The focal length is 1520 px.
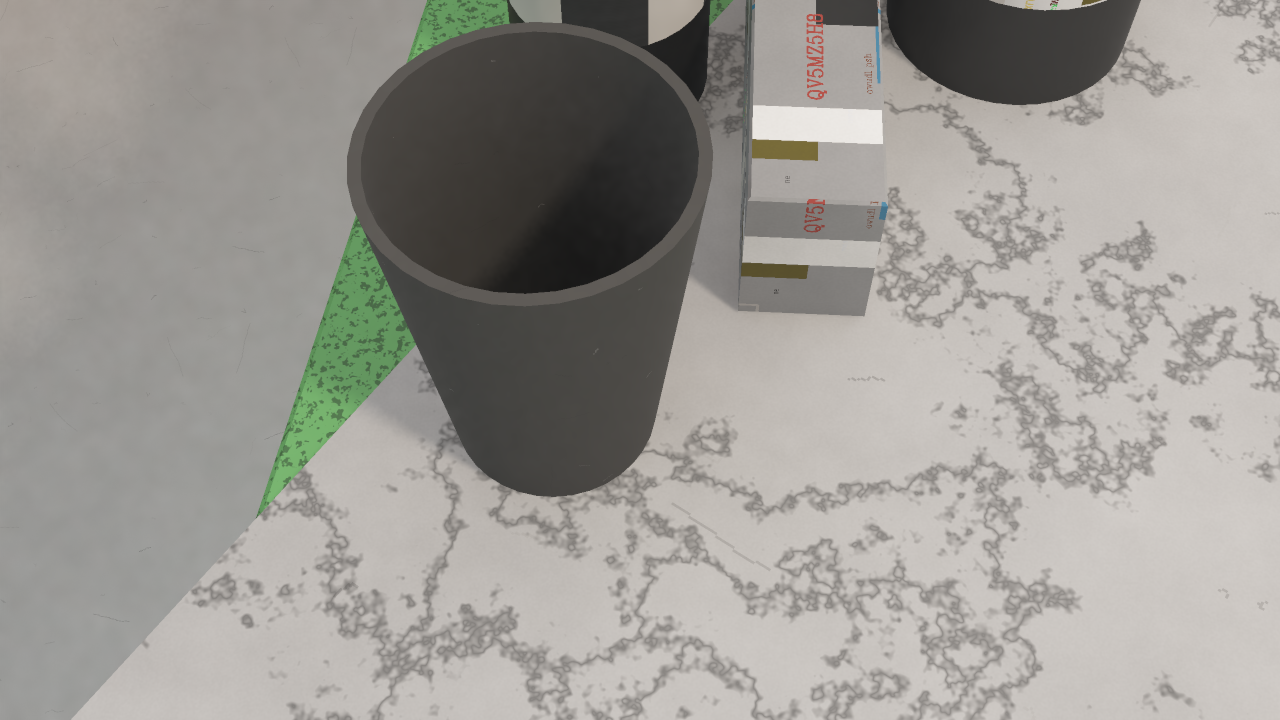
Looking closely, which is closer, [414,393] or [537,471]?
[537,471]

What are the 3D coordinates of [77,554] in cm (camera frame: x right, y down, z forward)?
(-40.4, 14.0, 109.2)

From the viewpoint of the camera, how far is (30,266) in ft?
4.029

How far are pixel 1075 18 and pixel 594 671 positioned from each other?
231 mm

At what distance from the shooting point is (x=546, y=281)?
15.92 inches

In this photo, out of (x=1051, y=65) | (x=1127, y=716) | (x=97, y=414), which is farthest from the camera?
(x=97, y=414)

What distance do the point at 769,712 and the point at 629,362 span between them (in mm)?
94

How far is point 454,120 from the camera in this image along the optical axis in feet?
1.153

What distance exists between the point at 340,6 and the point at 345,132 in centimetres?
15.1

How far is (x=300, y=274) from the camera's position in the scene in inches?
48.13

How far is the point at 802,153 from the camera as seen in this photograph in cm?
39.0

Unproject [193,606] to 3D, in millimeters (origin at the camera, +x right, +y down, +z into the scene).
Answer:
(-111, 61, 379)

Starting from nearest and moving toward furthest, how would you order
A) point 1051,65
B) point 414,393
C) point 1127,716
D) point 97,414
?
point 1127,716
point 414,393
point 1051,65
point 97,414

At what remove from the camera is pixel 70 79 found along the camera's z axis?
1.336 meters

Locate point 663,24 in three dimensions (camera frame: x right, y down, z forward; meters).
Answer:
(0.007, -0.093, 0.422)

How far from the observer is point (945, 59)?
0.461 metres

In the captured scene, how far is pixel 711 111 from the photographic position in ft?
1.526

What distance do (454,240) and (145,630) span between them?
77.8cm

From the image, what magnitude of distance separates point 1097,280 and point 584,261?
14.8 centimetres

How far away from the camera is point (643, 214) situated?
1.209 feet

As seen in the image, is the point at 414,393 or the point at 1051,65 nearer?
the point at 414,393
